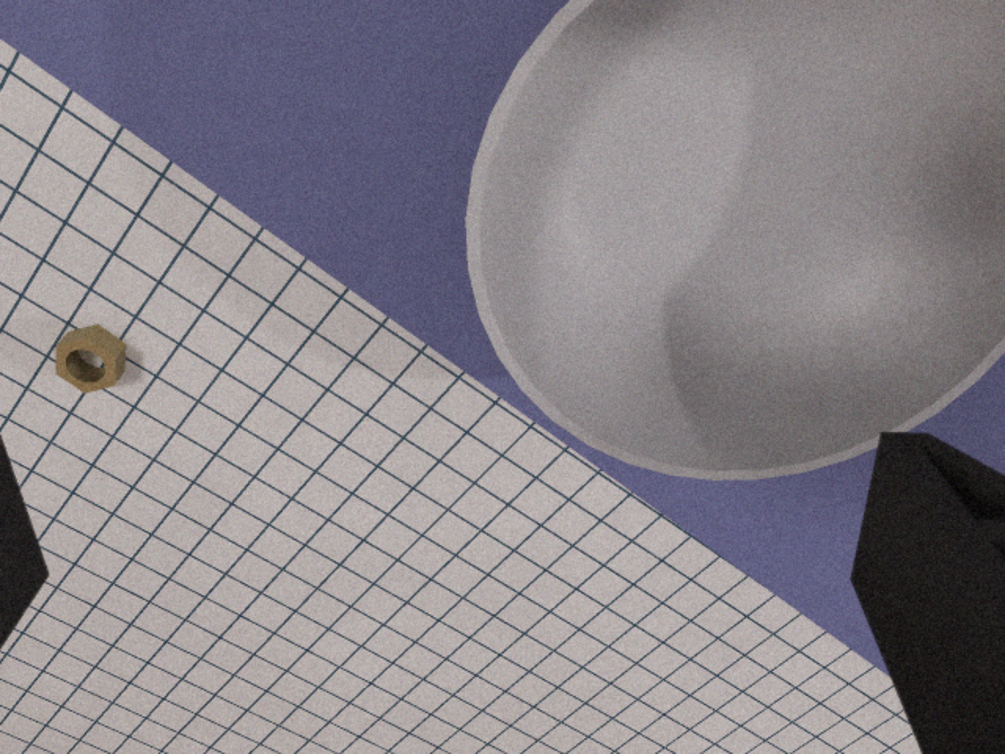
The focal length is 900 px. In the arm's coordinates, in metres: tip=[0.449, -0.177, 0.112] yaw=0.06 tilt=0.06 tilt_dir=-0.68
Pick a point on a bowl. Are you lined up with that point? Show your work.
Bowl: pixel (746, 225)
Spot straight below the gripper: (473, 92)
Offset right in the image ~ 0.069 m
Offset up in the image ~ -0.035 m
Image right, in the arm's axes = (cos(yaw), sin(yaw)) = (cos(0.06), sin(0.06)) = (0.998, 0.060)
Image up, in the arm's axes = (-sin(yaw), cos(yaw)) = (-0.060, 0.998)
Move = offset right * image right + offset up * image up = 0.069 * (0.998, 0.060) + (-0.035) * (-0.060, 0.998) = (0.071, -0.031) m
New position = tip + move = (0.449, -0.177) + (0.071, -0.031) = (0.520, -0.208) m
Distance to move = sqrt(0.071**2 + (-0.031)**2) = 0.077 m
Lined up (within 0.02 m)? 0.077 >= 0.02, so no
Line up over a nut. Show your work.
Nut: pixel (84, 371)
Spot straight below the gripper: (473, 92)
Offset right in the image ~ -0.114 m
Offset up in the image ~ -0.073 m
Image right, in the arm's axes = (cos(yaw), sin(yaw)) = (cos(0.06), sin(0.06)) = (0.998, 0.060)
Image up, in the arm's axes = (-sin(yaw), cos(yaw)) = (-0.060, 0.998)
Move = offset right * image right + offset up * image up = -0.114 * (0.998, 0.060) + (-0.073) * (-0.060, 0.998) = (-0.109, -0.080) m
New position = tip + move = (0.449, -0.177) + (-0.109, -0.080) = (0.340, -0.257) m
Distance to move = sqrt((-0.109)**2 + (-0.080)**2) = 0.135 m
Lined up already (within 0.02 m)? 0.135 >= 0.02, so no
